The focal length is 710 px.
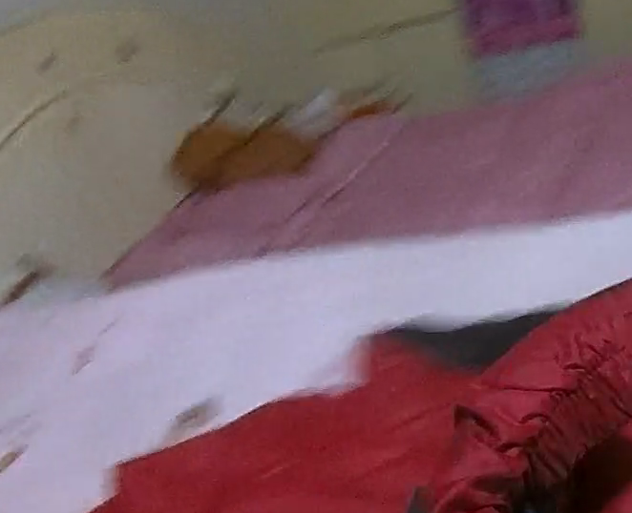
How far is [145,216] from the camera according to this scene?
5.715 ft

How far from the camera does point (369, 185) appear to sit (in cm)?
167.4

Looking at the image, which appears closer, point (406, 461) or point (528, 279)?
point (406, 461)

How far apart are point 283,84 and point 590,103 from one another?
3.788ft

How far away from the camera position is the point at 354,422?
1.242ft

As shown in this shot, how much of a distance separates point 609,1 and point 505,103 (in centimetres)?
67.4

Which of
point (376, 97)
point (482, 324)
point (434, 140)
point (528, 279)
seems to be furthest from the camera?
point (376, 97)

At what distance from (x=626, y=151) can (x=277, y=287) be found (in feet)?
2.947

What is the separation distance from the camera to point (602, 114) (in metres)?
1.446

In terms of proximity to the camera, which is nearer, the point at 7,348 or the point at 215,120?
the point at 7,348

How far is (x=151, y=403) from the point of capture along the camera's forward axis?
0.531m

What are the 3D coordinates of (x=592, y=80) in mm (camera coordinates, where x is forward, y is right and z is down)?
(1668, 674, -458)

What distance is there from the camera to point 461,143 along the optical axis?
1.681 metres

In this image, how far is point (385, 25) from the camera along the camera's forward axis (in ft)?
7.942

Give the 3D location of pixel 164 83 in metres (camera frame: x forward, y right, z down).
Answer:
(1.845, -0.415, -0.459)

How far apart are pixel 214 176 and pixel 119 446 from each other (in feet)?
4.621

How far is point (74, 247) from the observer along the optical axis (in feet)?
5.046

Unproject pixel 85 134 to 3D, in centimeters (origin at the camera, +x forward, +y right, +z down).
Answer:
(159.9, -54.7, -28.7)

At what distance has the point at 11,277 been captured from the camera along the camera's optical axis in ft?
4.523

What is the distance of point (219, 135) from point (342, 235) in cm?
60.6

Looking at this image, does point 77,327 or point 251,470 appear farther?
point 77,327

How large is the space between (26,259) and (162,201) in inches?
18.20

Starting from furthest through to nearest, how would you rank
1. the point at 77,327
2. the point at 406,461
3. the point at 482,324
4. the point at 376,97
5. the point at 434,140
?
the point at 376,97
the point at 434,140
the point at 77,327
the point at 482,324
the point at 406,461
